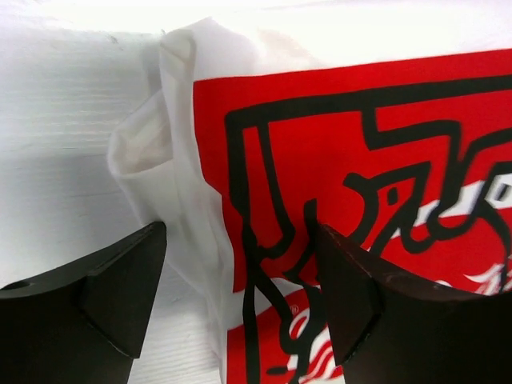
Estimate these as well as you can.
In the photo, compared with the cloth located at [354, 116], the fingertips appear lower.
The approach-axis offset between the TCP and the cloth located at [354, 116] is 33 mm.
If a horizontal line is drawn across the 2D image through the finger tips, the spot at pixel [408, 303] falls below it.
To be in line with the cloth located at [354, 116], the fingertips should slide 51 mm right.
